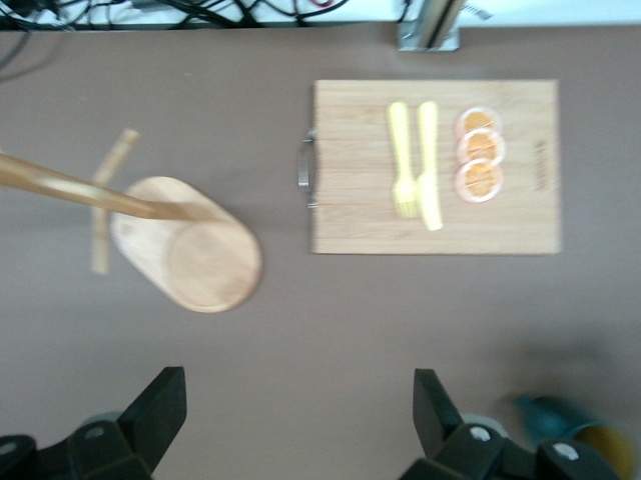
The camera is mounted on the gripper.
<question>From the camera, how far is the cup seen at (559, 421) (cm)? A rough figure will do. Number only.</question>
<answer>46</answer>
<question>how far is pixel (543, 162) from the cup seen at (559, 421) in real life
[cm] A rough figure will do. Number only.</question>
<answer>33</answer>
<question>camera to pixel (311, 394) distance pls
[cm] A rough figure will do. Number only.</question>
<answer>53</answer>
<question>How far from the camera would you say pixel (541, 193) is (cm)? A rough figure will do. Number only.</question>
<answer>52</answer>
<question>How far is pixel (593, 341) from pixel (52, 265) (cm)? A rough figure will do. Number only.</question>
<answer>76</answer>
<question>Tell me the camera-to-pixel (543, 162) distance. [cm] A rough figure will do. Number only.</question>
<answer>52</answer>
